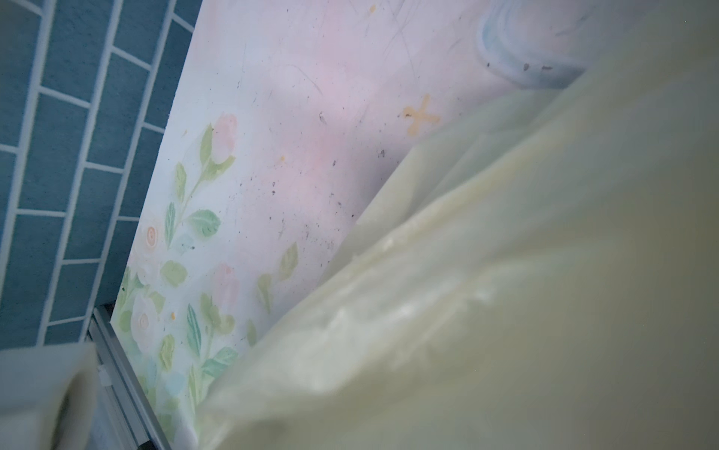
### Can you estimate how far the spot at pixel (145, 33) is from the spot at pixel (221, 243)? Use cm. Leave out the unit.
25.3

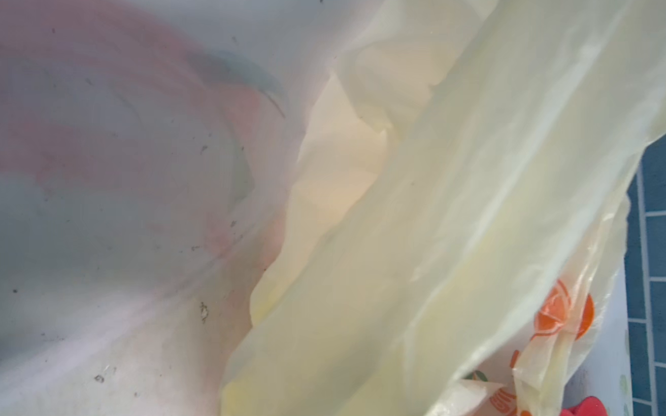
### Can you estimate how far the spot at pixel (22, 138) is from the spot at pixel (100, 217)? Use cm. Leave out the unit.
3.5

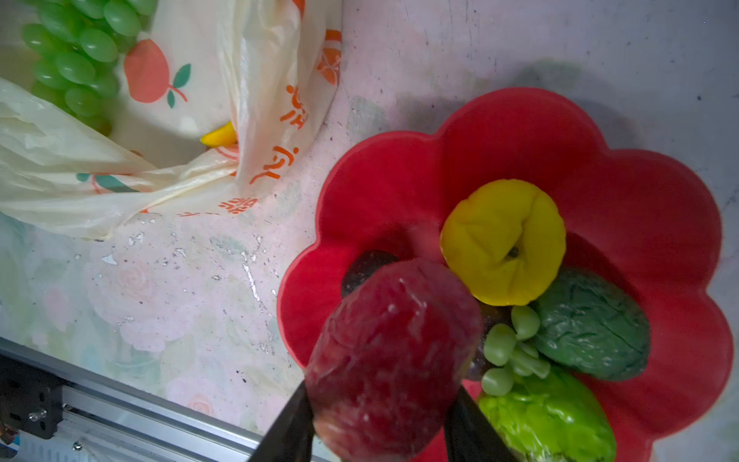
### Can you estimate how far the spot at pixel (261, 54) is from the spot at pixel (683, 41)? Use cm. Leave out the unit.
25.0

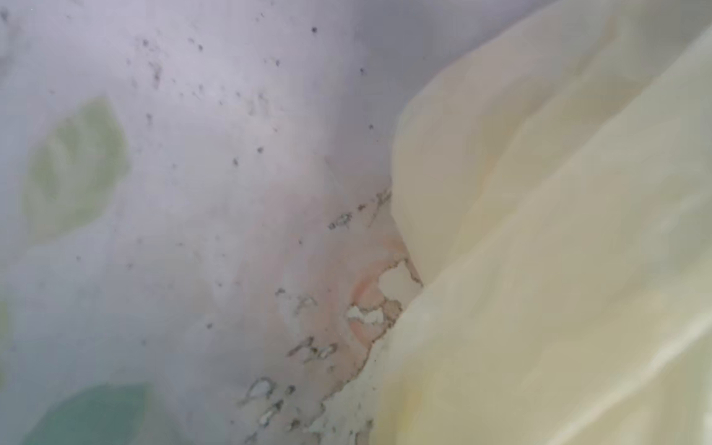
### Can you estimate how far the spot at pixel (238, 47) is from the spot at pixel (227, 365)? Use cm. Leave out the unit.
7.5

